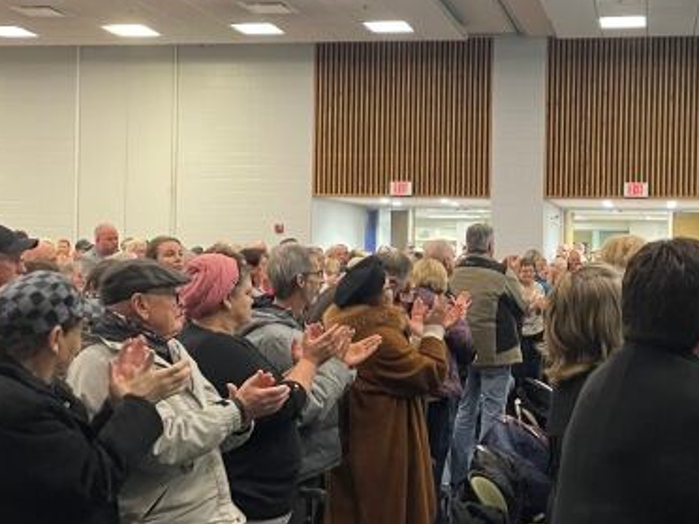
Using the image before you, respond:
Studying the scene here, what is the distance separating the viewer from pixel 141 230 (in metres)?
16.7

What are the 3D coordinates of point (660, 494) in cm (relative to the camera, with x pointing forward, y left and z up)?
(170, -52, -39)

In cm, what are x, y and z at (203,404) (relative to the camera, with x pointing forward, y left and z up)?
(292, 39, -39)

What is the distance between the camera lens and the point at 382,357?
4.15 meters

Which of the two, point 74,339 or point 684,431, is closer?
point 684,431

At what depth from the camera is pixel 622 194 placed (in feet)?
49.6

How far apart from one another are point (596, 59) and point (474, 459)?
1186 cm

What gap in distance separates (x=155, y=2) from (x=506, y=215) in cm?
579

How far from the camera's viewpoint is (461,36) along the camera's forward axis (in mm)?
14996

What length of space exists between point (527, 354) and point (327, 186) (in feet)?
27.7

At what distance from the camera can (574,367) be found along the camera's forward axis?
3.15m

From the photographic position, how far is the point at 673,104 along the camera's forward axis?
14.9m

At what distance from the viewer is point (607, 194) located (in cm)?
1523

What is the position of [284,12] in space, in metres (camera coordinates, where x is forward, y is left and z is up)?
(13.68, 0.82, 3.22)

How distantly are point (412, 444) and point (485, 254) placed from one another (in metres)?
3.11

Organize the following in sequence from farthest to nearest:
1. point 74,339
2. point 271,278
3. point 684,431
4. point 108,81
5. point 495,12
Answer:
point 108,81
point 495,12
point 271,278
point 74,339
point 684,431

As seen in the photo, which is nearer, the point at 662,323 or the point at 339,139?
the point at 662,323

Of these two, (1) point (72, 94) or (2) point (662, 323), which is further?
(1) point (72, 94)

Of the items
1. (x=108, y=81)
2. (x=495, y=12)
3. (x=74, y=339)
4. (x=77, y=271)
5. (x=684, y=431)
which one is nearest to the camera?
(x=684, y=431)

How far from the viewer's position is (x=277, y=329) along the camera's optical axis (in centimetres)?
411

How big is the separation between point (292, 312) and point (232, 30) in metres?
11.2

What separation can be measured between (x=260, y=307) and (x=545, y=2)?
363 inches

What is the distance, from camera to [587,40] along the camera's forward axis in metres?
15.2
